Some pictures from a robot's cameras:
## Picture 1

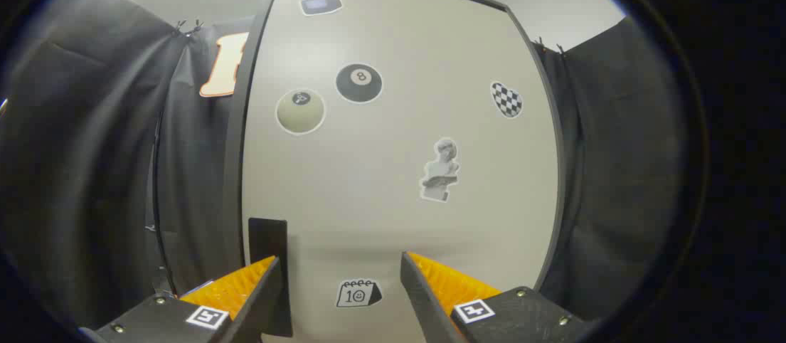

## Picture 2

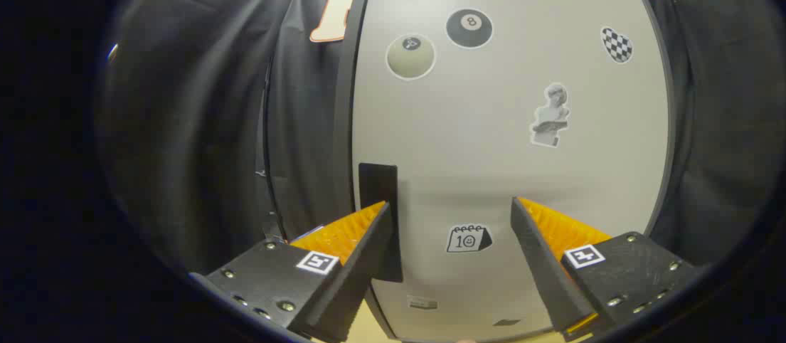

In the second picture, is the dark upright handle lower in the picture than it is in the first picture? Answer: No
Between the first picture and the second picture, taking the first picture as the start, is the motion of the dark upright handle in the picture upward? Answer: Yes
